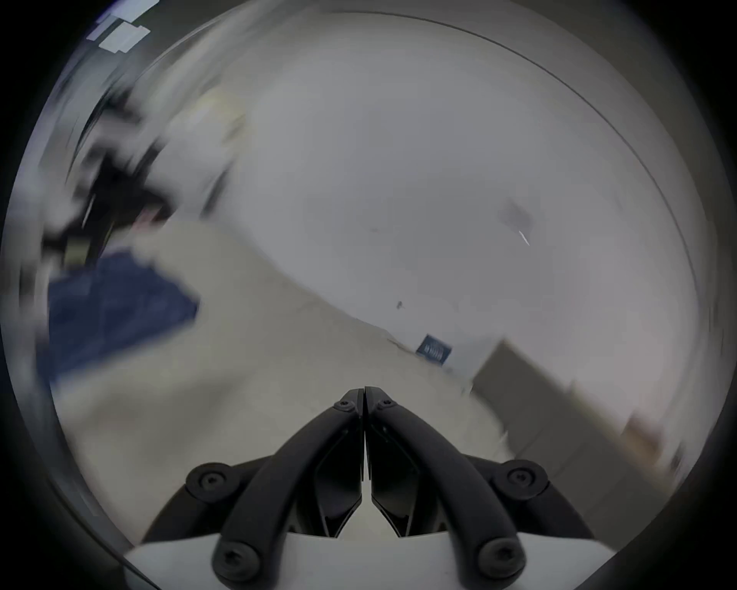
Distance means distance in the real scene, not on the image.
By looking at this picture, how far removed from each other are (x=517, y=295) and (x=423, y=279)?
22.40 inches

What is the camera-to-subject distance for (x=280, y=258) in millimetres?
1290

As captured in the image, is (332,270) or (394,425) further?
(332,270)

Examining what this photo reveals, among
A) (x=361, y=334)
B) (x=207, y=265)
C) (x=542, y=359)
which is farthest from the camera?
(x=542, y=359)

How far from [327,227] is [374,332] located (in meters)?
0.656

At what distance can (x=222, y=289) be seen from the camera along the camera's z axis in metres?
0.634

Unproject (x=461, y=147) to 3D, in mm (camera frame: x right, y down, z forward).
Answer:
(541, -866, 1010)

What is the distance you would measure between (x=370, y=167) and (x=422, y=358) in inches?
43.01

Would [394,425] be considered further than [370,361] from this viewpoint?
No

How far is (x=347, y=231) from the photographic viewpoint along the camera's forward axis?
119.8 cm

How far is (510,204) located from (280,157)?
1489 mm

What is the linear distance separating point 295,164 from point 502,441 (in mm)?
1747

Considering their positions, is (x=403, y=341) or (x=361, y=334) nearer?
(x=361, y=334)

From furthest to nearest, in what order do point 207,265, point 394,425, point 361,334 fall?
point 361,334, point 207,265, point 394,425

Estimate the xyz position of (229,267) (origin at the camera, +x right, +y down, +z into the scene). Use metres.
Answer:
(-0.597, -0.119, 0.810)

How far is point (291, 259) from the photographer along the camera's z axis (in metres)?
1.277

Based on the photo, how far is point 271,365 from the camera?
48.0 cm

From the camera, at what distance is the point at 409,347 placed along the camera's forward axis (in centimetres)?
111.6

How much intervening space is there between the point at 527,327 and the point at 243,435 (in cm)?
139.9

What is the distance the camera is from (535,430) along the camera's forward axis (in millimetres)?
449

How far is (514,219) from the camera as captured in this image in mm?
1011

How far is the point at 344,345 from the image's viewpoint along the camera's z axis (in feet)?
2.542

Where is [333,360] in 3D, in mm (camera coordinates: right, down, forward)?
(-107, 199, 641)
